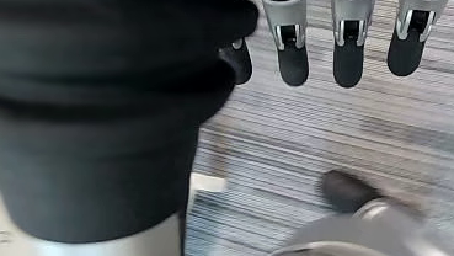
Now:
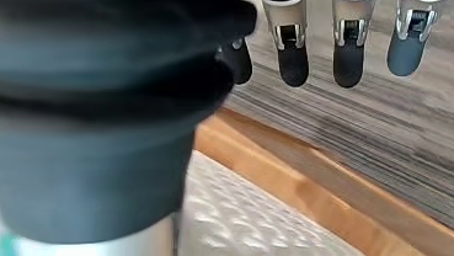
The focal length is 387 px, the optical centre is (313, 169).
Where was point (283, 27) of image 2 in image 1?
on the gripper
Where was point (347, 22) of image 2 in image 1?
on the gripper
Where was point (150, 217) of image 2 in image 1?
on the gripper
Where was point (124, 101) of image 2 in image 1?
on the gripper
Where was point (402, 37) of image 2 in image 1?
on the gripper
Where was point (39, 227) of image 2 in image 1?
on the gripper
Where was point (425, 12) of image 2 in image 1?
on the gripper
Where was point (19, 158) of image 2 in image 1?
on the gripper
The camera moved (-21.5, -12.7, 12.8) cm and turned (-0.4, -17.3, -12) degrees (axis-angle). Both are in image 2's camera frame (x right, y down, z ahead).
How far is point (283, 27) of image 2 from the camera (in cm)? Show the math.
Match in image 1: it moves with the camera, so can't triangulate
Estimated depth ~ 16.3 cm
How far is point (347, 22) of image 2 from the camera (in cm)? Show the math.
Match in image 1: it moves with the camera, so can't triangulate
Estimated depth ~ 16.4 cm
